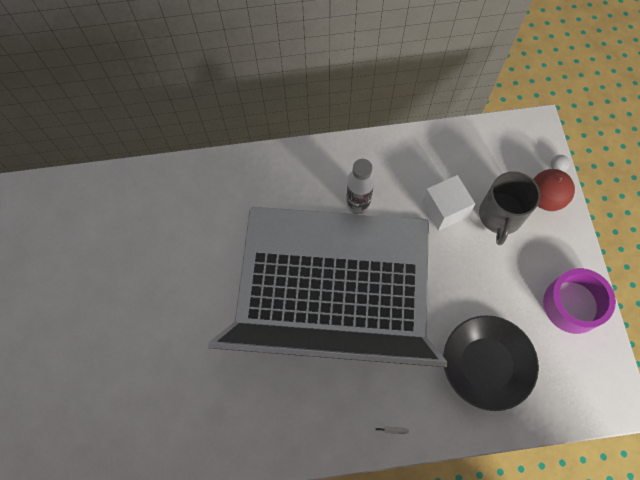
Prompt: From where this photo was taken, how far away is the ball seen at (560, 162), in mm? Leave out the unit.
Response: 1041

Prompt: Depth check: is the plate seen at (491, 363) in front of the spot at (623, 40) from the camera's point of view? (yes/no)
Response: yes

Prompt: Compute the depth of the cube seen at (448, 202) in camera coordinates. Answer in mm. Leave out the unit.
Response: 987

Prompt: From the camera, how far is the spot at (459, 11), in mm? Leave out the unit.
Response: 1181

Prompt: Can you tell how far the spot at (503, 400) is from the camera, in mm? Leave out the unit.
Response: 919

